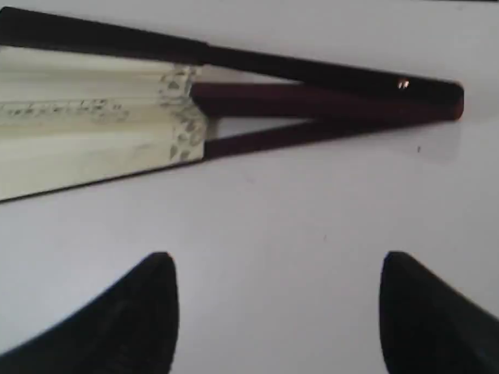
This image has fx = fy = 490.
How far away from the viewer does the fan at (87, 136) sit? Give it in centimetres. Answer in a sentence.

Looking through the camera, the fan at (87, 136) is about 30.4 centimeters away.

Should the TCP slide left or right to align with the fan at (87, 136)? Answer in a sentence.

Horizontally, the fan at (87, 136) is offset from the gripper to the left.

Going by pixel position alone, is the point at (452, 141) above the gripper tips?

Yes.

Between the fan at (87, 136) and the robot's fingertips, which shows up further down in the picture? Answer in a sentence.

The robot's fingertips are further down in the picture.

